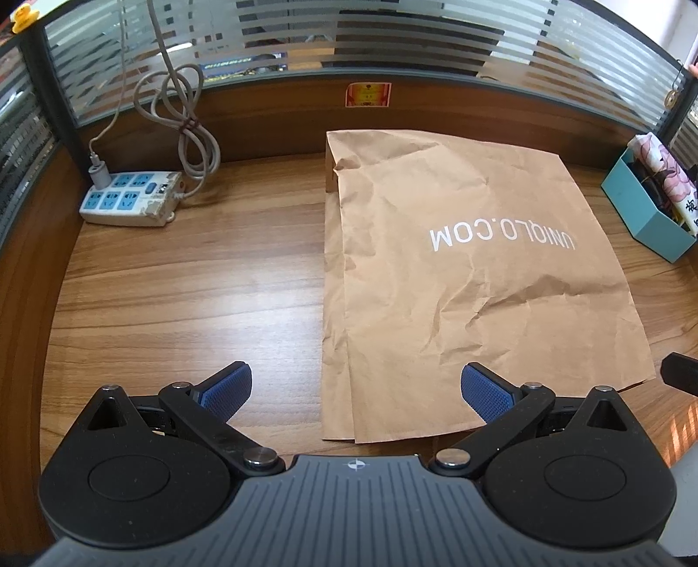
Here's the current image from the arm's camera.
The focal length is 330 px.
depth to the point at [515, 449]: 2.4in
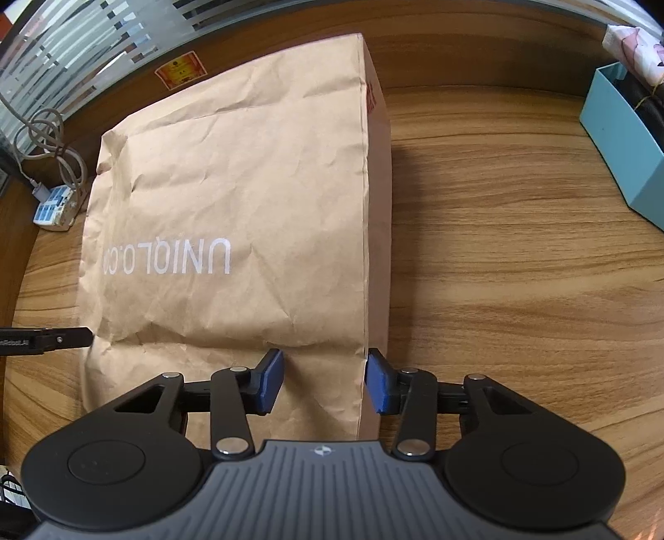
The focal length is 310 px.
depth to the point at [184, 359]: 6.5in
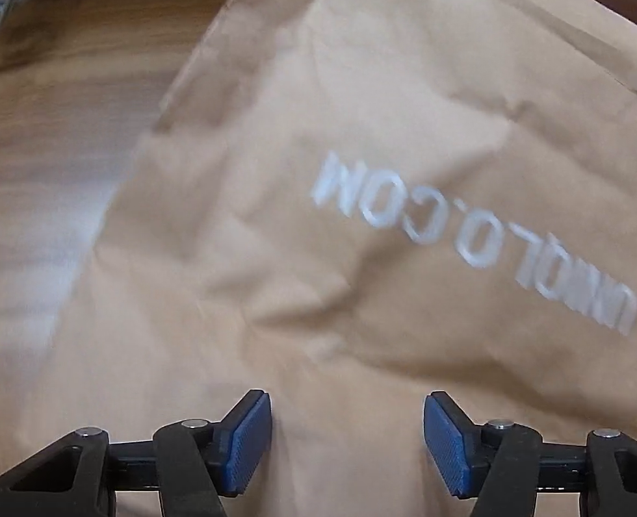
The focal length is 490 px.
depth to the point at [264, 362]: 6.4in
